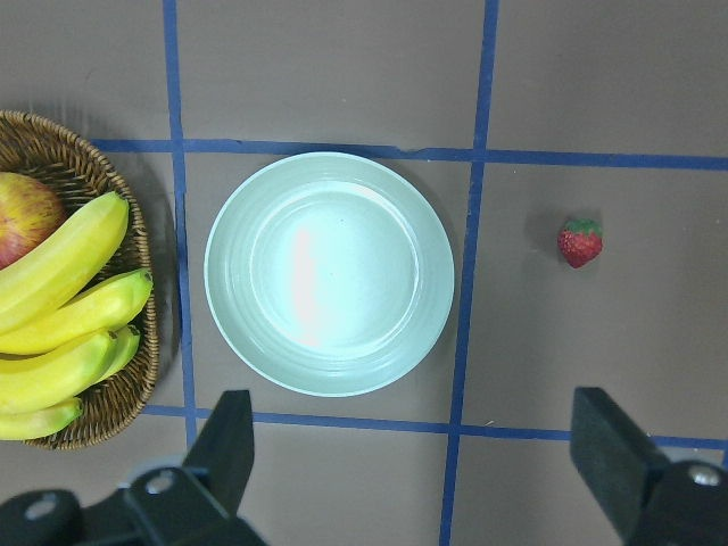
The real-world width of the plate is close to 19.6 centimetres.
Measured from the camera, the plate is 42.8 centimetres away.
